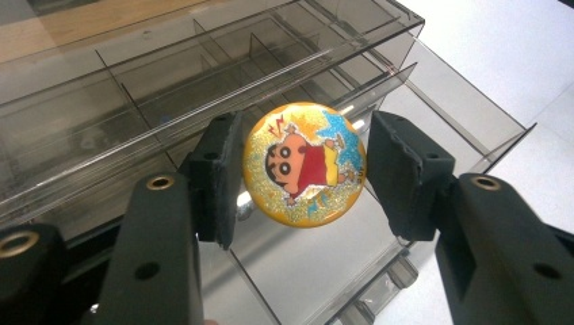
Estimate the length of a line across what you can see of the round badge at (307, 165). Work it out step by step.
Actual span ~ 4.4 cm
Edge pixels: (244, 165), (364, 165)
Span in the image = 364 - 244 = 120 px
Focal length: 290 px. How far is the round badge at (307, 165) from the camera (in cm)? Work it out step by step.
Depth = focal length * actual span / span in the image = 290 * 4.4 / 120 = 10.6 cm
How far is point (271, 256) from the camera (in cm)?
18.8
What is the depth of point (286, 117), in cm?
10.5
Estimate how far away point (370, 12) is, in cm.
17.1
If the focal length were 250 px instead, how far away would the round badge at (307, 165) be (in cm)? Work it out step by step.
Depth = focal length * actual span / span in the image = 250 * 4.4 / 120 = 9.2 cm
